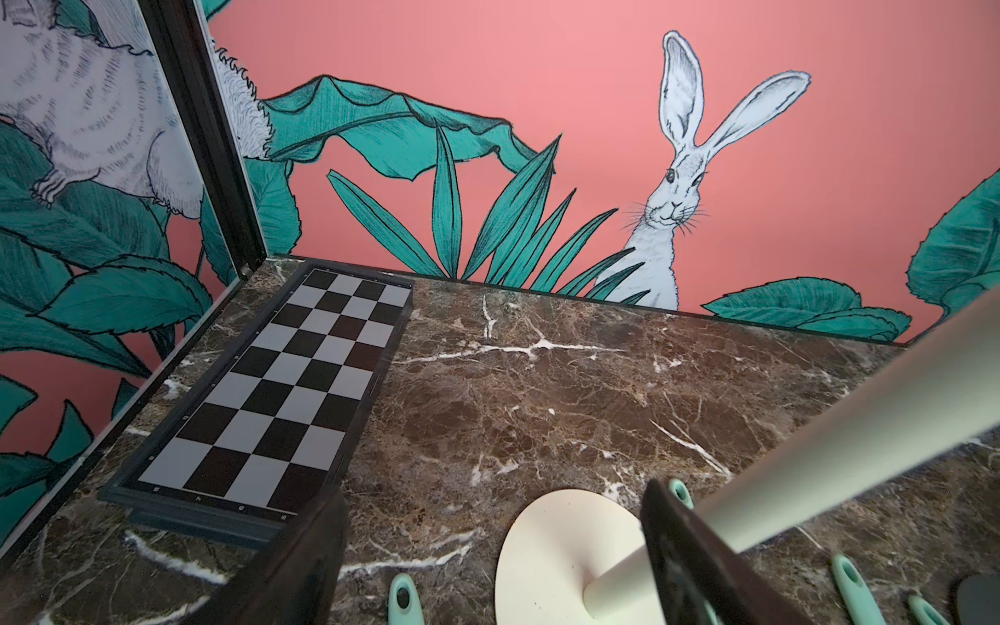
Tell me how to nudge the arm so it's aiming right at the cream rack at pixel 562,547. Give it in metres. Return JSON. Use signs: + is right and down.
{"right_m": 0.053, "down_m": 0.179}
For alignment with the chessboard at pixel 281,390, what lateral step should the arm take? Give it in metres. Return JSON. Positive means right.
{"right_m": -0.166}
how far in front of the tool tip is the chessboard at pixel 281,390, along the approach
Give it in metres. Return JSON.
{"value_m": 0.157}
